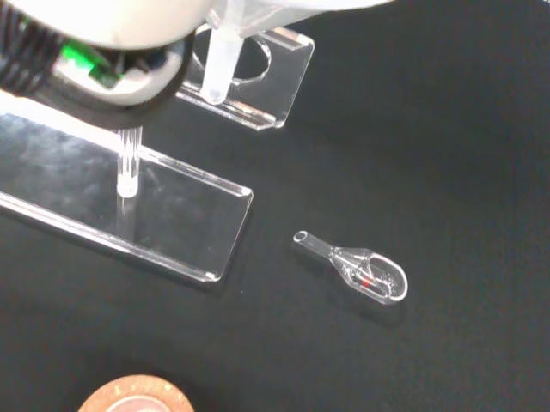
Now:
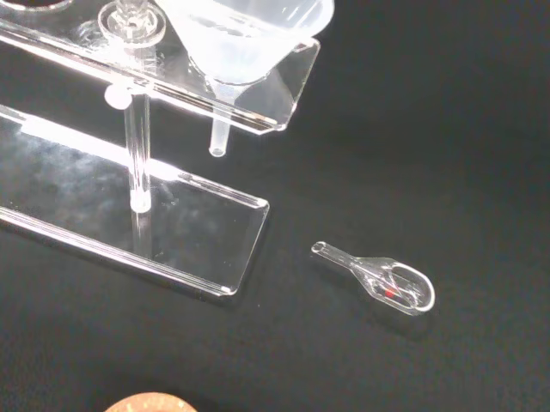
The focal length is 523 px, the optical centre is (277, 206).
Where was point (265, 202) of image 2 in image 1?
[249, 191]
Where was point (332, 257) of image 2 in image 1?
[312, 247]
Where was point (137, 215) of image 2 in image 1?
[123, 199]
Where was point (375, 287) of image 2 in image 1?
[353, 276]
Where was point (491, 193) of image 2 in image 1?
[463, 190]
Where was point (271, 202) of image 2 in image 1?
[254, 191]
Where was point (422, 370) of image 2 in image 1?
[394, 355]
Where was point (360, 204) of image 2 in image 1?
[340, 196]
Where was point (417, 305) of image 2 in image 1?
[391, 294]
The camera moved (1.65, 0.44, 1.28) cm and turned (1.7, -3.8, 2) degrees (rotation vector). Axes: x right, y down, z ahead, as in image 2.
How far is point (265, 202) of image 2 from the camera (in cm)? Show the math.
Same point in image 1: (249, 191)
Lens distortion: small
Without the rotation = (249, 191) rotated by (-1.7, 3.8, -2) degrees = (283, 207)
Parallax in x = 283 − 265 = 18 px
Pixels from centre = 283 − 277 = 6 px
Depth = (focal length × move right − pixels from centre × move ahead) / parallax = (523 × 1.65 − 6 × 1.28) / 18 = (862.95 − 7.68) / 18 = 855.27 / 18 = 47.5 cm
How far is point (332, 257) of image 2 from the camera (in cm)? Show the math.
Same point in image 1: (312, 247)
Lens distortion: small
Without the rotation = (312, 247) rotated by (-1.7, 3.8, -2) degrees = (349, 261)
Parallax in x = 349 − 332 = 17 px
Pixels from centre = 349 − 277 = 72 px
Depth = (focal length × move right − pixels from centre × move ahead) / parallax = (523 × 1.65 − 72 × 1.28) / 17 = (862.95 − 92.16) / 17 = 770.79 / 17 = 45.3 cm
